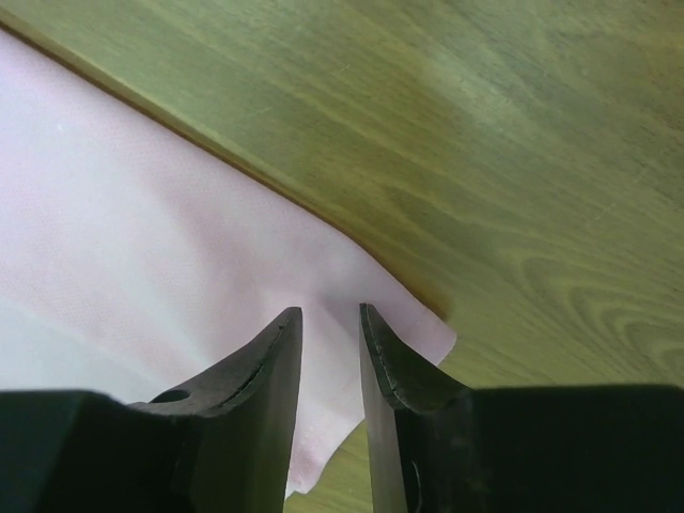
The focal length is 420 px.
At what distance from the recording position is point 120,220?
0.523 feet

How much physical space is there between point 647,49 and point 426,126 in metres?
0.064

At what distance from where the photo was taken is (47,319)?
185mm

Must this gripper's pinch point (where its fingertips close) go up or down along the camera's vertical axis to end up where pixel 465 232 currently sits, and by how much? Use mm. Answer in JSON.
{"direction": "up", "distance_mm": 29}

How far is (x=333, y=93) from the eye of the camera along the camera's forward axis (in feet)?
0.433

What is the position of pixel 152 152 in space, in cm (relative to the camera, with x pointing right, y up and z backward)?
(-6.7, 3.7, -14.6)

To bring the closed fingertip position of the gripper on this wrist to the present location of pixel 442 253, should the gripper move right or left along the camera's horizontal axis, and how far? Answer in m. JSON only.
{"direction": "right", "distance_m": 0.041}

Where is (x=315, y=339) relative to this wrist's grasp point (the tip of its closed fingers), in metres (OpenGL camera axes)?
(-0.007, -0.014, -0.027)

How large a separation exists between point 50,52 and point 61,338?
121 millimetres

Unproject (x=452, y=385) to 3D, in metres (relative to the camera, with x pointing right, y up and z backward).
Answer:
(0.020, -0.024, -0.079)

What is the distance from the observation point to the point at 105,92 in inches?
5.43

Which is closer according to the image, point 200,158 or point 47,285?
point 200,158

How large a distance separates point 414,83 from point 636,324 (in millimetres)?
124

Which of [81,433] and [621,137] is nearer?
[81,433]

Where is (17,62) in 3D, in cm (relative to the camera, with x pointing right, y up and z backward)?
(-10.6, 6.4, -13.6)

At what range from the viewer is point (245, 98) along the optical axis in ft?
0.444

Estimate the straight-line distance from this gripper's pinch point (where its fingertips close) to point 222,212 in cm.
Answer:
5.4

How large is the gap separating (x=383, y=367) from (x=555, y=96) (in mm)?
98

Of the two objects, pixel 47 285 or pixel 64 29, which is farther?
pixel 47 285

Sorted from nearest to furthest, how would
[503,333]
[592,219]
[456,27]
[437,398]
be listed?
1. [437,398]
2. [456,27]
3. [592,219]
4. [503,333]

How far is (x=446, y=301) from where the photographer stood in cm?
16.3

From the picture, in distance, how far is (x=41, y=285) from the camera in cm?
17.7

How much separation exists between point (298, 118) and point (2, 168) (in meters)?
0.113

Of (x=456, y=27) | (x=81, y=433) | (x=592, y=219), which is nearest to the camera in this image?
(x=81, y=433)

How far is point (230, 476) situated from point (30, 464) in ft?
0.116

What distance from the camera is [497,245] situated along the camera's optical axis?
0.150m

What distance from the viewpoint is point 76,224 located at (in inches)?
6.37
